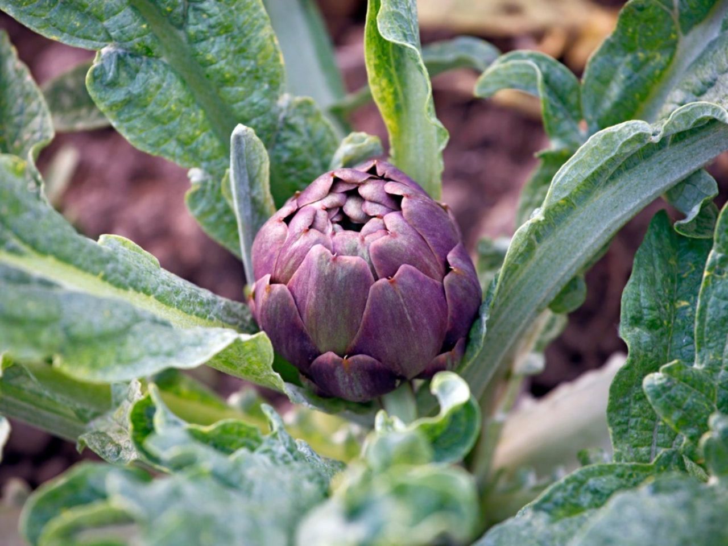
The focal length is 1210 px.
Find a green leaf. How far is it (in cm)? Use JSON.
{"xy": [653, 334], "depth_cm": 47.3}
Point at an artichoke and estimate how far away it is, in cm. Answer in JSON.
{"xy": [363, 283], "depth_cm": 44.2}
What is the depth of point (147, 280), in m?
0.443
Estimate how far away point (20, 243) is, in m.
0.398
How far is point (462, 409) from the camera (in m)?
0.401
